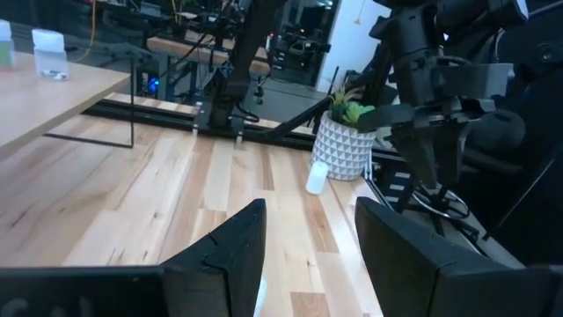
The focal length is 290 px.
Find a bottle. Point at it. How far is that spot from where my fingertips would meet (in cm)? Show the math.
Where the fingertips would meet: pixel (310, 211), depth ≈ 11.0 cm
Bottle: pixel (51, 64), depth ≈ 39.2 cm
Forward = object depth - fingertip depth = 39.2 - 11.0 = 28.2 cm
Right of the fingertips ≈ -33.4 cm
Down from the fingertips ≈ -15.4 cm
Total distance = √(forward² + right² + down²) = √(28.2² + (-33.4)² + (-15.4)²) = 46.3 cm
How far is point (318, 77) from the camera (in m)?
4.74
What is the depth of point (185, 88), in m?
2.71
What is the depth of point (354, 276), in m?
0.40
